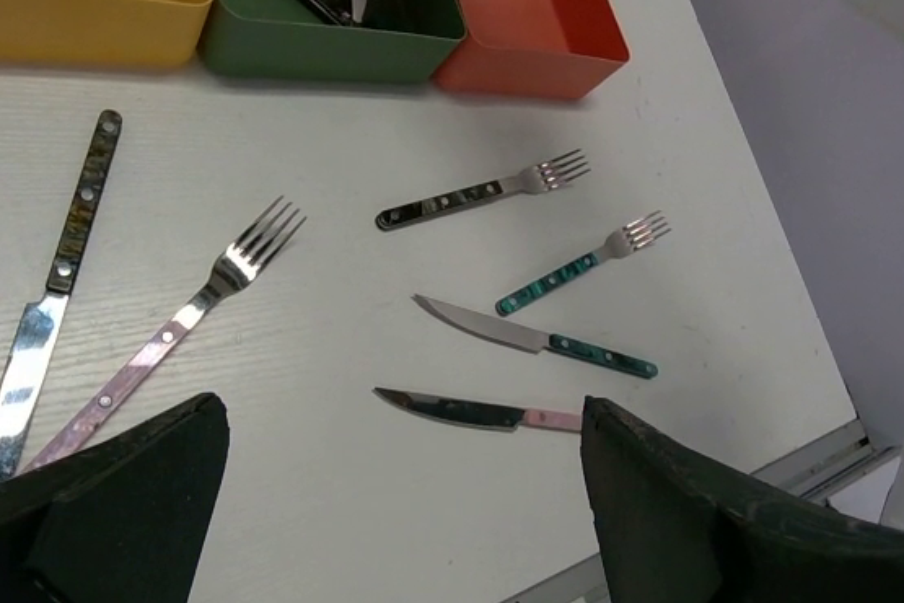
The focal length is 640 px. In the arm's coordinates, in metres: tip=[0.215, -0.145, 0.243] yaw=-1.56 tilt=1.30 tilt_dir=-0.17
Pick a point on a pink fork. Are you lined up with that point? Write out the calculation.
Pink fork: pixel (184, 325)
Spot straight below the gripper: (186, 504)
Error right in the image ≈ -0.014 m
Error up in the image ≈ 0.098 m
Image right, in the arm's axes = (cos(yaw), sin(yaw)) = (cos(-1.56), sin(-1.56)) = (0.011, -1.000)
Image up, in the arm's axes = (-sin(yaw), cos(yaw)) = (1.000, 0.011)
Move = error right × image right + error up × image up = -0.014 × (0.011, -1.000) + 0.098 × (1.000, 0.011) = (0.098, 0.015) m
Target = tip + move = (0.215, -0.145) + (0.098, 0.015) = (0.313, -0.130) m
Distance to move = √(0.098² + 0.015²) = 0.099 m
Lined up (within 0.02 m)? 0.099 ≥ 0.02, so no
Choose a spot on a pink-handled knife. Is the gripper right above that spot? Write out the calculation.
Pink-handled knife: pixel (469, 413)
Spot straight below the gripper: (186, 504)
Error right in the image ≈ 0.178 m
Error up in the image ≈ 0.071 m
Image right, in the arm's axes = (cos(yaw), sin(yaw)) = (cos(-1.56), sin(-1.56)) = (0.011, -1.000)
Image up, in the arm's axes = (-sin(yaw), cos(yaw)) = (1.000, 0.011)
Move = error right × image right + error up × image up = 0.178 × (0.011, -1.000) + 0.071 × (1.000, 0.011) = (0.073, -0.177) m
Target = tip + move = (0.215, -0.145) + (0.073, -0.177) = (0.288, -0.322) m
Distance to move = √(0.073² + (-0.177)²) = 0.191 m
Lined up (within 0.02 m)? 0.191 ≥ 0.02, so no
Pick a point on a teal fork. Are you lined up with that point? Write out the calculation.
Teal fork: pixel (580, 264)
Spot straight below the gripper: (186, 504)
Error right in the image ≈ 0.284 m
Error up in the image ≈ 0.208 m
Image right, in the arm's axes = (cos(yaw), sin(yaw)) = (cos(-1.56), sin(-1.56)) = (0.011, -1.000)
Image up, in the arm's axes = (-sin(yaw), cos(yaw)) = (1.000, 0.011)
Move = error right × image right + error up × image up = 0.284 × (0.011, -1.000) + 0.208 × (1.000, 0.011) = (0.211, -0.282) m
Target = tip + move = (0.215, -0.145) + (0.211, -0.282) = (0.426, -0.427) m
Distance to move = √(0.211² + (-0.282)²) = 0.352 m
Lined up (within 0.02 m)? 0.352 ≥ 0.02, so no
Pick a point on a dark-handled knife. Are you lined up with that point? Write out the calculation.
Dark-handled knife: pixel (59, 284)
Spot straight below the gripper: (186, 504)
Error right in the image ≈ -0.080 m
Error up in the image ≈ 0.107 m
Image right, in the arm's axes = (cos(yaw), sin(yaw)) = (cos(-1.56), sin(-1.56)) = (0.011, -1.000)
Image up, in the arm's axes = (-sin(yaw), cos(yaw)) = (1.000, 0.011)
Move = error right × image right + error up × image up = -0.080 × (0.011, -1.000) + 0.107 × (1.000, 0.011) = (0.106, 0.081) m
Target = tip + move = (0.215, -0.145) + (0.106, 0.081) = (0.321, -0.064) m
Distance to move = √(0.106² + 0.081²) = 0.133 m
Lined up (within 0.02 m)? 0.133 ≥ 0.02, so no
